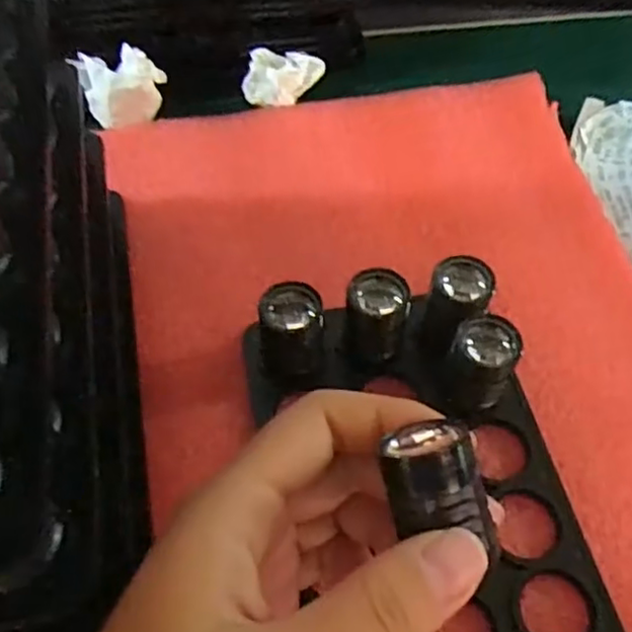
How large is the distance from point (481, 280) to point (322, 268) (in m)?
0.070

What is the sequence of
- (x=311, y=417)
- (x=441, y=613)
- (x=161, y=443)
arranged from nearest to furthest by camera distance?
(x=441, y=613) < (x=311, y=417) < (x=161, y=443)

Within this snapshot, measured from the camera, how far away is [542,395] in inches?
9.79

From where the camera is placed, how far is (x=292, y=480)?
16.6 cm

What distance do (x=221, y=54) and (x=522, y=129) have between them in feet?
0.524

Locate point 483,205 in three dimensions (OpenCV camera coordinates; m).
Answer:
(0.078, -0.051, 0.302)

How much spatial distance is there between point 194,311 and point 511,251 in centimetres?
14.0

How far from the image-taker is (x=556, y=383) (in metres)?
0.252

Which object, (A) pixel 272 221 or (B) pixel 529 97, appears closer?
(A) pixel 272 221

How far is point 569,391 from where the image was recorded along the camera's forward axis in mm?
250

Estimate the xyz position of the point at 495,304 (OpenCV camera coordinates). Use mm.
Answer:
(75, -5, 271)

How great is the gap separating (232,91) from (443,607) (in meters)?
0.283

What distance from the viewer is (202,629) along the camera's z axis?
0.141m

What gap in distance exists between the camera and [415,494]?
0.156m

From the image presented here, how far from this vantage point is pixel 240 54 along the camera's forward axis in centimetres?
34.5

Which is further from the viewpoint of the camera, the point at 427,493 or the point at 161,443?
the point at 161,443

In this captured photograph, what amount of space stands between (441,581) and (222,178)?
218 millimetres

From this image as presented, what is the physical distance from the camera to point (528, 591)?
0.207 m

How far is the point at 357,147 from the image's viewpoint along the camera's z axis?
318 mm

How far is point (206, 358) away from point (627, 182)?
0.735ft

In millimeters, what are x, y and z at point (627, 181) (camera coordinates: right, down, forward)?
(154, -66, 324)

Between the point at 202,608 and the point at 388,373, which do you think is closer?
the point at 202,608

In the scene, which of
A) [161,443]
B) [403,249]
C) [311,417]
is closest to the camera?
[311,417]
